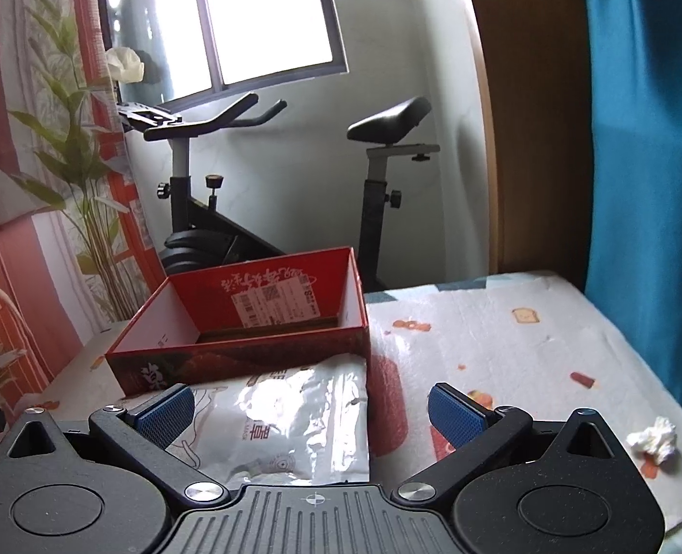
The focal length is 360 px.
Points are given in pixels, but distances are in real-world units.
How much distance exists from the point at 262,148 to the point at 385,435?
3.627 ft

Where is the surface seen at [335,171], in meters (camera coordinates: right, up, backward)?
(-0.017, 0.371, -1.229)

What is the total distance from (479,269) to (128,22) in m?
1.754

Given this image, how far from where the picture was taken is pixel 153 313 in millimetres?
471

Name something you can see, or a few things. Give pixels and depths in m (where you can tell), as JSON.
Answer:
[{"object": "blue cloth", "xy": [653, 157]}, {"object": "crumpled white tissue", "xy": [655, 440]}, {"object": "red box", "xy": [251, 336]}, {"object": "pack", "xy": [295, 423], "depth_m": 0.253}]

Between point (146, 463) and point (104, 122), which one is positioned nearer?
point (146, 463)

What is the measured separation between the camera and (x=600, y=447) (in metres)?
0.070

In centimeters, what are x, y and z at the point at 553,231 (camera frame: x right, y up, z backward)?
(44.8, 10.1, -66.3)

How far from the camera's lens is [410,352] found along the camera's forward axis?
48.9cm

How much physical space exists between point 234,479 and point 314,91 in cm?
120.2

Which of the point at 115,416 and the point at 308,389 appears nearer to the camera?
the point at 115,416

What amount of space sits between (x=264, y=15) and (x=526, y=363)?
144.8cm

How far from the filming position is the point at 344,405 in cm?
26.7

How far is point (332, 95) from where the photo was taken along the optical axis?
1130 mm

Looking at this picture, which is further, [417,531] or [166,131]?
[166,131]

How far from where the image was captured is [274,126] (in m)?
1.179

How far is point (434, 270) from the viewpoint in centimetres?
137.1

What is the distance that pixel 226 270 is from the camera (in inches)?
21.44
